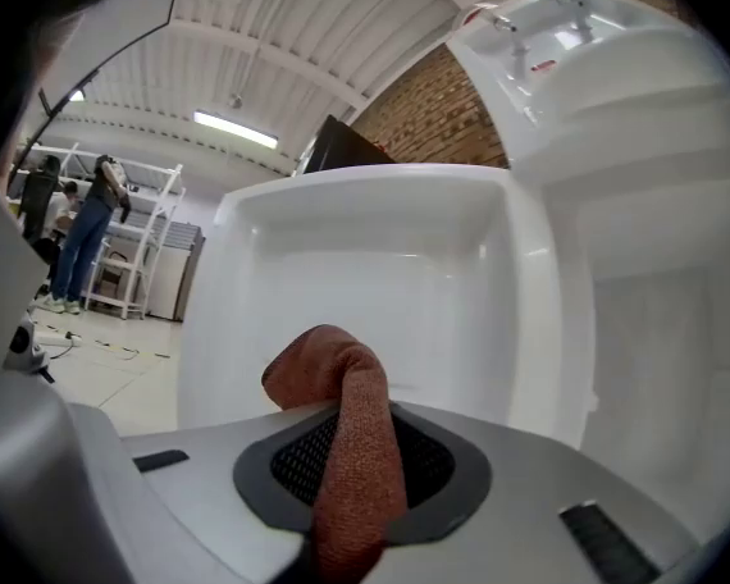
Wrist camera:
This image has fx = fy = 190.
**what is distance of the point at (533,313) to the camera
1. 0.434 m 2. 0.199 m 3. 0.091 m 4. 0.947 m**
3

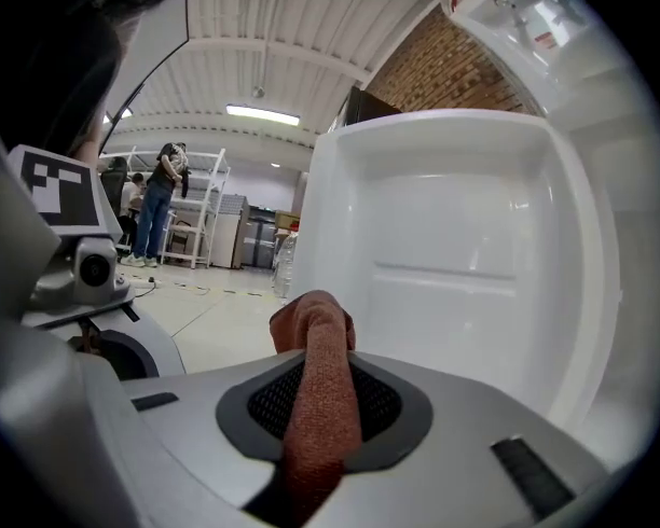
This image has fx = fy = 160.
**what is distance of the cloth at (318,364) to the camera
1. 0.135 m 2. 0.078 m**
2

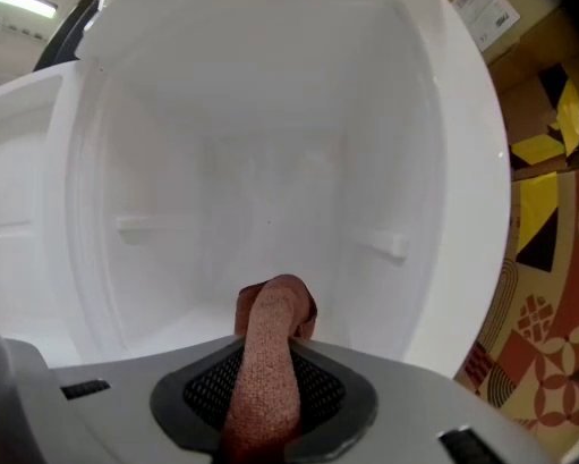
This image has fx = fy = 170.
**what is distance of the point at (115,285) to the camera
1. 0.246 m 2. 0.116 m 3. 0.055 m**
2

